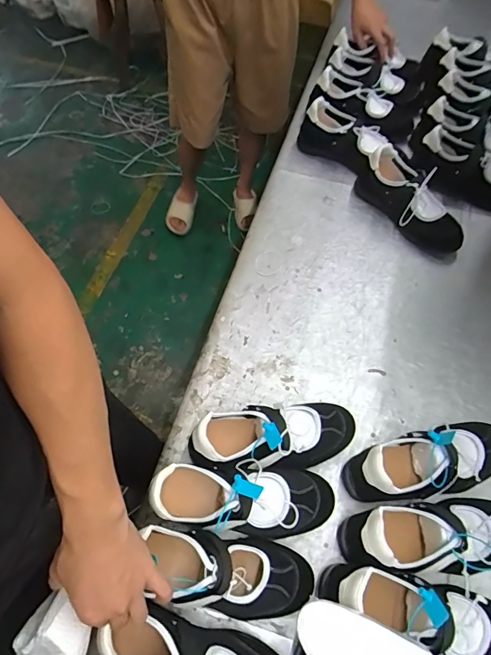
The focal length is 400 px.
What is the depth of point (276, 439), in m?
0.532
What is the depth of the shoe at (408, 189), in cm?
78.9
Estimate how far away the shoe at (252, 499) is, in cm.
53.1
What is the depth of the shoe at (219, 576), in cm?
50.7
